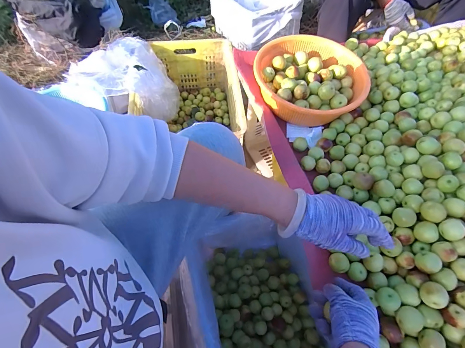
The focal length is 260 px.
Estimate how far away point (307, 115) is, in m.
0.607
